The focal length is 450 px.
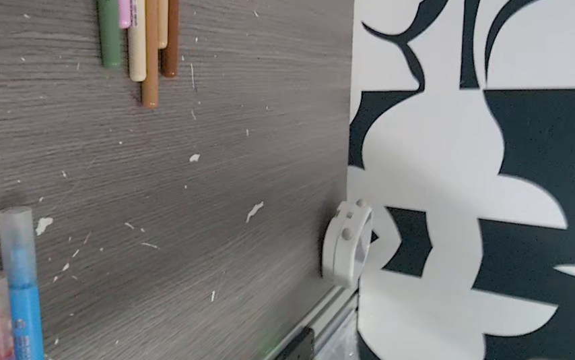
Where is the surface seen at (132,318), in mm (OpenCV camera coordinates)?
(-105, 87, 289)

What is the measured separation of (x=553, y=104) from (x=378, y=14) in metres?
0.251

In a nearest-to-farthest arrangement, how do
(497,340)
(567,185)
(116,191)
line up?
(116,191)
(567,185)
(497,340)

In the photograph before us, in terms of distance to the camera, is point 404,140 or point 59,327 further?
point 404,140

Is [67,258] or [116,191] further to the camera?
[116,191]

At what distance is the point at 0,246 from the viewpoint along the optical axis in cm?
19.7

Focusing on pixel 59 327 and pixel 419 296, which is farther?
pixel 419 296

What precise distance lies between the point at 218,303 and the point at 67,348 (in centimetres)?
16.3

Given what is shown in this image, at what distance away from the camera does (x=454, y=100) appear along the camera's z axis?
689 millimetres

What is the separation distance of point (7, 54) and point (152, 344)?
0.207 m

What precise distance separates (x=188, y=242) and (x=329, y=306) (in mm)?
372

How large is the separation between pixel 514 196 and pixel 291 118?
1.160 ft

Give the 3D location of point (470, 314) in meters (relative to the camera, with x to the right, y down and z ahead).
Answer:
(0.254, 0.183, 0.725)

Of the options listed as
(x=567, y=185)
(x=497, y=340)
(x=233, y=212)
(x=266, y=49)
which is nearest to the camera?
(x=233, y=212)

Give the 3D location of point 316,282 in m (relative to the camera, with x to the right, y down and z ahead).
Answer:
(0.031, 0.125, 0.612)

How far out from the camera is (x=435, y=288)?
0.737 metres

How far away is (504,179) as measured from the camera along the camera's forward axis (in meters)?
0.680

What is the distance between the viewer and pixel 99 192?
253 millimetres

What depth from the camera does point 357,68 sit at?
734 mm

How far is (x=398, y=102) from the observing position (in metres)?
0.718

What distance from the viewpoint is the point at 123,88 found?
0.265 m

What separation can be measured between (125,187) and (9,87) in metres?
0.096

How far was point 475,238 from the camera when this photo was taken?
70.6 cm
